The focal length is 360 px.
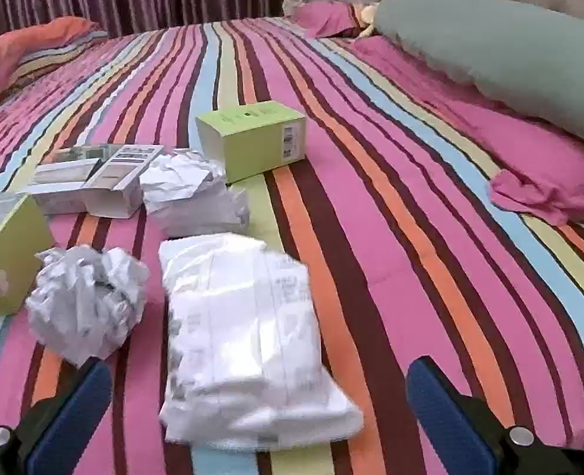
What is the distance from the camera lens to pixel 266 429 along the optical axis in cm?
14.6

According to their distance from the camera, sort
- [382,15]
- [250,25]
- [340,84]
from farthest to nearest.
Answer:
[250,25]
[382,15]
[340,84]

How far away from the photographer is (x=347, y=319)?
0.684 ft

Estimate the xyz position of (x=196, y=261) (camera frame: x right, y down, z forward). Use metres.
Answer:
(-0.049, 0.012, 0.184)

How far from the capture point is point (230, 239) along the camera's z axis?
19.5 centimetres

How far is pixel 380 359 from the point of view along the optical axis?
188mm

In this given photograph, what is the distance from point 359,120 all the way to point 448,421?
40.2cm

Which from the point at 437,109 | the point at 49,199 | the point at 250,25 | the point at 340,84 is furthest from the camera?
the point at 250,25

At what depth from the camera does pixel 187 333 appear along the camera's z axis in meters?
0.158

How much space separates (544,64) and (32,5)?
10.355ft

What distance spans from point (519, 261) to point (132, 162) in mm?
332

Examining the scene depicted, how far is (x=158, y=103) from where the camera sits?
1.604 feet

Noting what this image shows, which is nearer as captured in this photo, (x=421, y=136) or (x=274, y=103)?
(x=274, y=103)

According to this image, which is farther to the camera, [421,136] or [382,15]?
[382,15]

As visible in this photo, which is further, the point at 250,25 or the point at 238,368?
the point at 250,25

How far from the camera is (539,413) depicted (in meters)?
0.157

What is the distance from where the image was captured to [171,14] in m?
2.189

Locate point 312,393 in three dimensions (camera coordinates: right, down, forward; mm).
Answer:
(10, 67, 147)

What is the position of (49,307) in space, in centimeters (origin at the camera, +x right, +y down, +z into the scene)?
(-12.1, 3.4, 15.0)

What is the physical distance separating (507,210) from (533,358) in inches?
6.19

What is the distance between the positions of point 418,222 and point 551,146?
0.643 feet

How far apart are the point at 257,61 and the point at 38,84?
603mm

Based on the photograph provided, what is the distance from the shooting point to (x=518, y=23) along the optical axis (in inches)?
14.06
